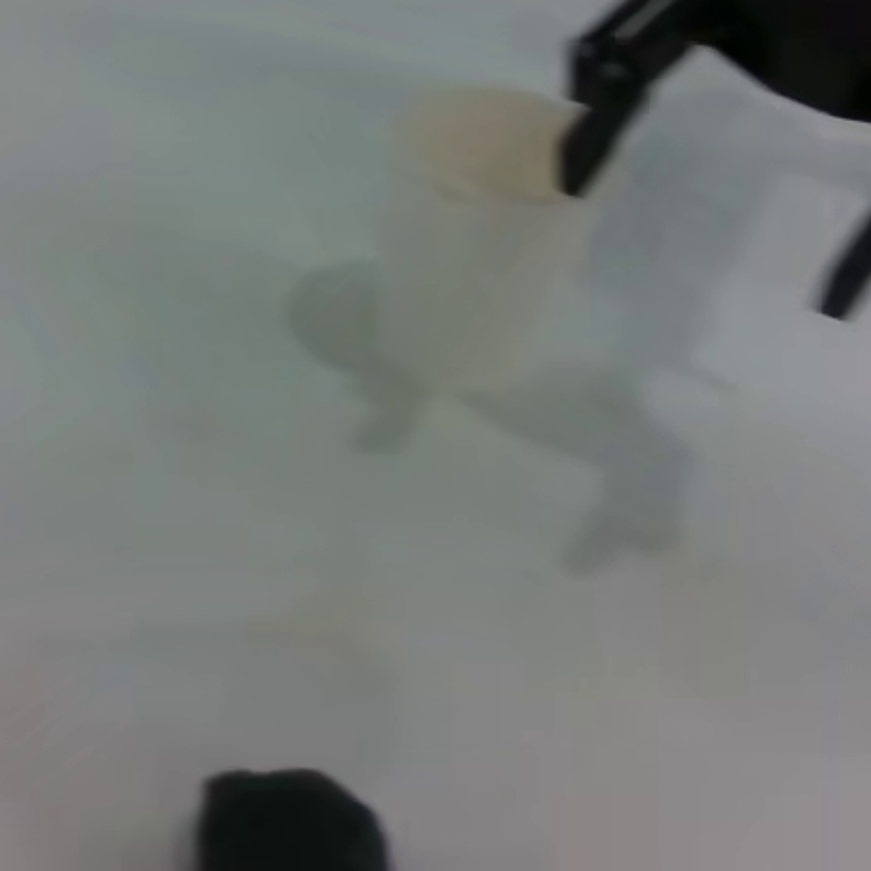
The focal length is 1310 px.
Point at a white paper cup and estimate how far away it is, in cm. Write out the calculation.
Location: (482, 237)
Edge pixels: (464, 392), (505, 92)
Size in the image = sqrt((505 - 464)^2 + (392 - 92)^2) = 303 px
Actual size ≈ 9.5 cm
Depth = focal length * actual size / size in the image = 1310 * 9.5 / 303 = 41.1 cm
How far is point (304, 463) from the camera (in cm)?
39.0
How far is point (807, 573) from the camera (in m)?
0.38
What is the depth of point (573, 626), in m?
0.35
